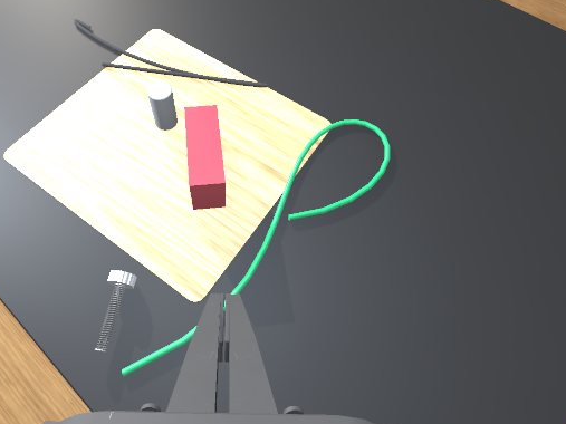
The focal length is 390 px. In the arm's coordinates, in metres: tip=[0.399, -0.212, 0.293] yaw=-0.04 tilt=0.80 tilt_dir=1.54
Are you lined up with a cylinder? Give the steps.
Cylinder: pixel (162, 105)
Spot straight below the gripper: (226, 358)
Gap right in the picture ≈ -0.086 m
Gap up in the picture ≈ 0.285 m
Picture right, in the arm's axes = (cos(yaw), sin(yaw)) = (cos(-0.04), sin(-0.04)) = (0.999, -0.040)
Picture up, in the arm's axes = (-sin(yaw), cos(yaw)) = (0.040, 0.999)
Move = gap right · picture right + gap up · picture up = -0.086 · (0.999, -0.040) + 0.285 · (0.040, 0.999) = (-0.075, 0.288) m
Goal = tip + move = (0.399, -0.212) + (-0.075, 0.288) = (0.324, 0.076) m
Distance to move = √((-0.075)² + 0.288²) = 0.298 m
Lined up (within 0.02 m)? 0.298 ≥ 0.02, so no
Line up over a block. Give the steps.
Block: pixel (204, 157)
Spot straight below the gripper: (226, 358)
Gap right in the picture ≈ -0.029 m
Gap up in the picture ≈ 0.203 m
Picture right, in the arm's axes = (cos(yaw), sin(yaw)) = (cos(-0.04), sin(-0.04)) = (0.999, -0.040)
Picture up, in the arm's axes = (-sin(yaw), cos(yaw)) = (0.040, 0.999)
Move = gap right · picture right + gap up · picture up = -0.029 · (0.999, -0.040) + 0.203 · (0.040, 0.999) = (-0.021, 0.204) m
Goal = tip + move = (0.399, -0.212) + (-0.021, 0.204) = (0.378, -0.008) m
Distance to move = √((-0.021)² + 0.204²) = 0.205 m
Lined up before moving (within 0.02 m)? 0.205 ≥ 0.02, so no
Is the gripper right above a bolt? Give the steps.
Bolt: pixel (113, 309)
Spot straight below the gripper: (226, 358)
Gap right in the picture ≈ -0.118 m
Gap up in the picture ≈ 0.042 m
Picture right, in the arm's axes = (cos(yaw), sin(yaw)) = (cos(-0.04), sin(-0.04)) = (0.999, -0.040)
Picture up, in the arm's axes = (-sin(yaw), cos(yaw)) = (0.040, 0.999)
Move = gap right · picture right + gap up · picture up = -0.118 · (0.999, -0.040) + 0.042 · (0.040, 0.999) = (-0.116, 0.047) m
Goal = tip + move = (0.399, -0.212) + (-0.116, 0.047) = (0.283, -0.165) m
Distance to move = √((-0.116)² + 0.047²) = 0.125 m
Lined up (within 0.02 m)? 0.125 ≥ 0.02, so no
